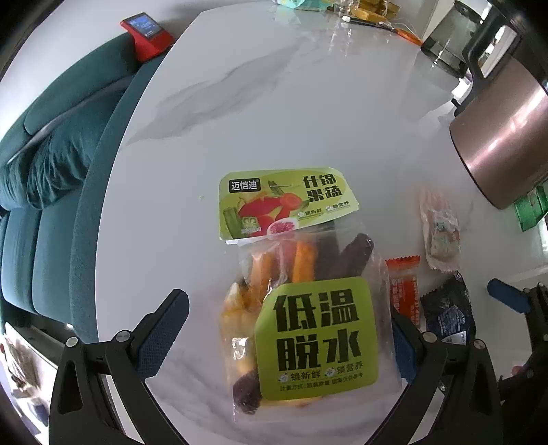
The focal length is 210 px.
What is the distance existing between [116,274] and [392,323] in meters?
0.167

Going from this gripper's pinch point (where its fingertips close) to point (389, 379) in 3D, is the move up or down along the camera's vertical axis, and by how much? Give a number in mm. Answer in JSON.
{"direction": "down", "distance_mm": 64}

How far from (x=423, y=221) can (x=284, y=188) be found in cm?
11.2

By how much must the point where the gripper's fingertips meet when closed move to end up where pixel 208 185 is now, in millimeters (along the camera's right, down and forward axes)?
(-45, -66, 6)

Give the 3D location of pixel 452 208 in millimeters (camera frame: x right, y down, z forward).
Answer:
(162, -20, 142)

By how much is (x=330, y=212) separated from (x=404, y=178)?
0.337 feet

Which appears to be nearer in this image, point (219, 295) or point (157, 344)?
point (157, 344)

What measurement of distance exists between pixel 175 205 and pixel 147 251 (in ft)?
0.120

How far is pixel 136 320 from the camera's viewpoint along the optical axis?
0.106m

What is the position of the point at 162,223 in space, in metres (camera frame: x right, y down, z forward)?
(-0.076, -0.005, 0.126)

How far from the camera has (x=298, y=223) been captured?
0.304ft

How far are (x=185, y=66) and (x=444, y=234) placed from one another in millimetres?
326

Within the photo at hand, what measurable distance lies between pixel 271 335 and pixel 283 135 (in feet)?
0.463

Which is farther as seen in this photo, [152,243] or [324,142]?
[324,142]

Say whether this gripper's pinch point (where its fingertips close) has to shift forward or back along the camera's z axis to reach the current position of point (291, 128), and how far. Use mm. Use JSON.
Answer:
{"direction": "forward", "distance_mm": 25}

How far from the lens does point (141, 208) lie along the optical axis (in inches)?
5.09

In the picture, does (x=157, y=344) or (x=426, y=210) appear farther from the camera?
(x=426, y=210)

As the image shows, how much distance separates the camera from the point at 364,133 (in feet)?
0.521

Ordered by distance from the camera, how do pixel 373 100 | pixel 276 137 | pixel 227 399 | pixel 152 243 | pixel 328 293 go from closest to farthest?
pixel 328 293 → pixel 227 399 → pixel 152 243 → pixel 276 137 → pixel 373 100

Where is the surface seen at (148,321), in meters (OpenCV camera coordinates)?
(-0.054, 0.039, 0.072)

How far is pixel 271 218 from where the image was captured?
0.094 metres

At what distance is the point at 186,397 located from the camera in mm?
92

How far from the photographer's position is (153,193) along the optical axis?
13.3cm

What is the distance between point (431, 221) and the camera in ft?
0.399

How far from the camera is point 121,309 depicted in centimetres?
10.7

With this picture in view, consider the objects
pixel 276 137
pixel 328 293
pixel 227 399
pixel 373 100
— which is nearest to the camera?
pixel 328 293

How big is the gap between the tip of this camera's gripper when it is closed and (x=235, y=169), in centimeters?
8.3
